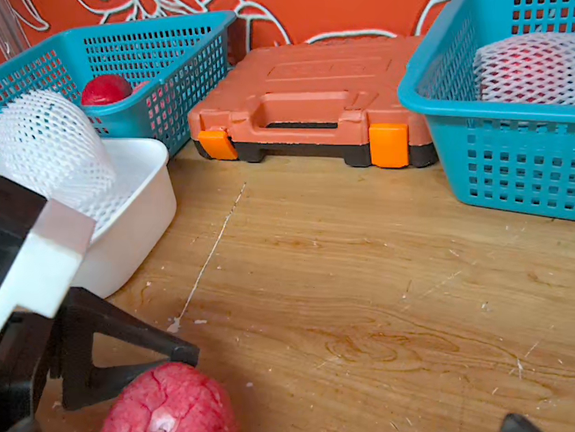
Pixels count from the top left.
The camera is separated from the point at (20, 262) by 0.160 metres.
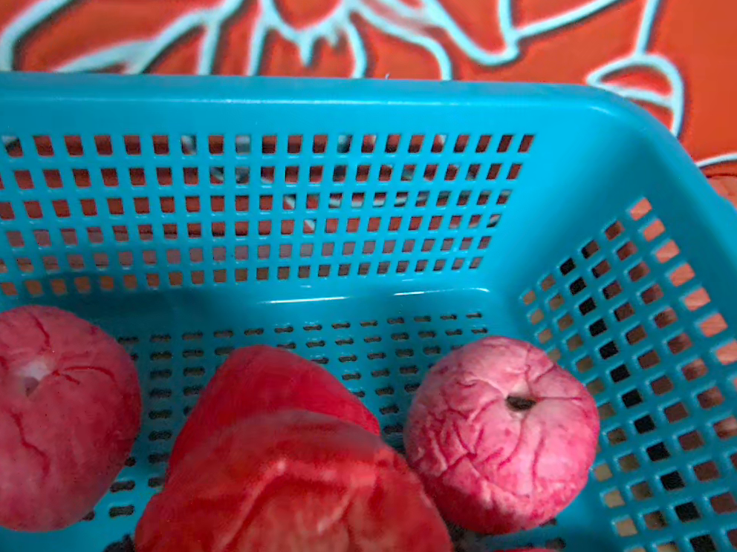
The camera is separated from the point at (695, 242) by 0.210 metres.
